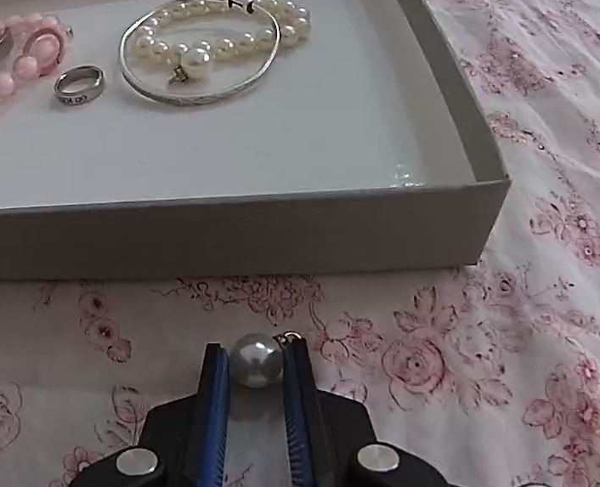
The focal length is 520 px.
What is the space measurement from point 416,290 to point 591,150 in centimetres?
10.5

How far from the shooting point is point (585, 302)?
0.14m

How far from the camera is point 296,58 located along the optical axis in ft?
0.70

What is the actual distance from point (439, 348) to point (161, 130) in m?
0.12

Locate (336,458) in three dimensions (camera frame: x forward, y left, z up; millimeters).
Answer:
(80, -6, -35)

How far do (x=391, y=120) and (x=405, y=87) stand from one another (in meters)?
0.02

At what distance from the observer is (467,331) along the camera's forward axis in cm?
13.7

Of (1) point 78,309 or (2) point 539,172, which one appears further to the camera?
(2) point 539,172

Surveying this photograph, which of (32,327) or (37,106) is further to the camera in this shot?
(37,106)

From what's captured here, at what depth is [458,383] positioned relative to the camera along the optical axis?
0.13 meters

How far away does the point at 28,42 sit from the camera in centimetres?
20.7

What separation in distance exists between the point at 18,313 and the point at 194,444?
0.09 metres

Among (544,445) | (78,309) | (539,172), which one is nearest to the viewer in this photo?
(544,445)

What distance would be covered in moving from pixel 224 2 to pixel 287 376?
191mm

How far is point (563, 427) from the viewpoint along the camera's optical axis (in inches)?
4.69

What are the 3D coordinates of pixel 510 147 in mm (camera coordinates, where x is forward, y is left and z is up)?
(183, -79, 35)

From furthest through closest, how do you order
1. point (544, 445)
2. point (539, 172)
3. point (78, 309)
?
point (539, 172)
point (78, 309)
point (544, 445)

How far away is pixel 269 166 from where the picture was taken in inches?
6.83

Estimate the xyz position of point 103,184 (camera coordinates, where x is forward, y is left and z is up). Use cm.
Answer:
(16.8, 6.6, 2.0)

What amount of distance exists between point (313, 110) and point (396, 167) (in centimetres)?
4.0

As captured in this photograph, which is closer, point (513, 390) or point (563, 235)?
point (513, 390)

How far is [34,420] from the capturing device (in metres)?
0.12

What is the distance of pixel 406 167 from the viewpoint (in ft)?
0.57
